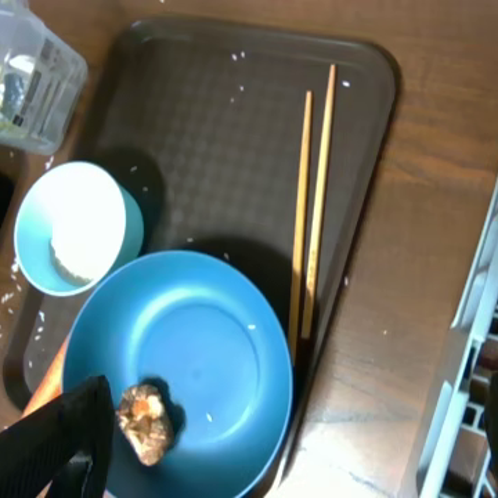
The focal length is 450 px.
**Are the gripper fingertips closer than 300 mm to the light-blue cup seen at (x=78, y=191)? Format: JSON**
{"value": false}

